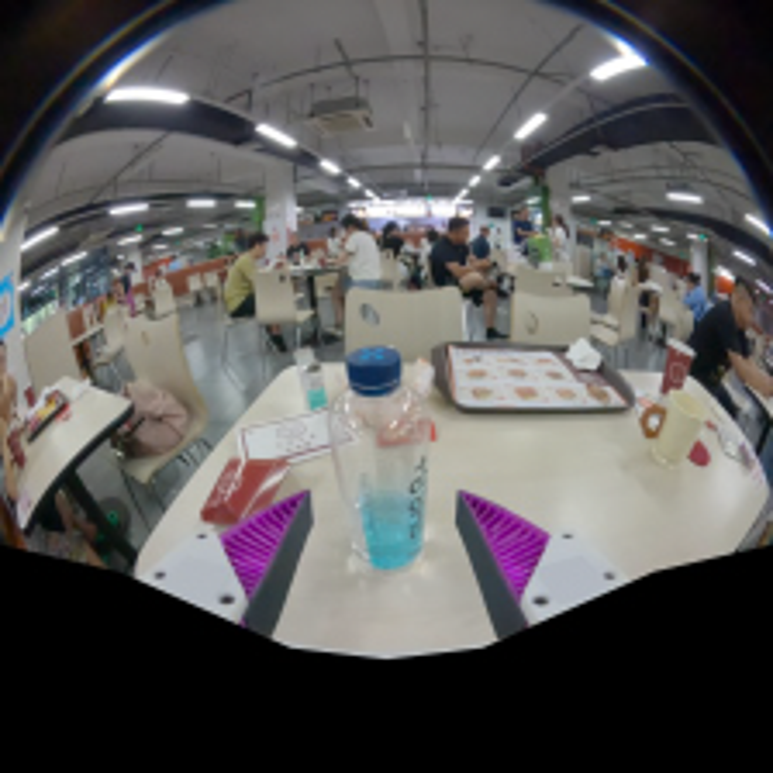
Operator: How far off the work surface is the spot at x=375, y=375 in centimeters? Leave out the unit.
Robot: 19.7
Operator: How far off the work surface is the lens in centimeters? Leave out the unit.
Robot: 27.3
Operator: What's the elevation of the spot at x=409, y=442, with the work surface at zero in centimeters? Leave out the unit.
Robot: 16.0
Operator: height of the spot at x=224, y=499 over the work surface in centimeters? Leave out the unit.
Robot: 4.4
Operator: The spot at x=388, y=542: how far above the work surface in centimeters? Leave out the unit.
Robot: 6.2
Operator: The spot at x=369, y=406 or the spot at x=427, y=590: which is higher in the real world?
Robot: spot at x=369, y=406
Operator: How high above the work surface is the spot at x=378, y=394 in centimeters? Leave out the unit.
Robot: 18.6
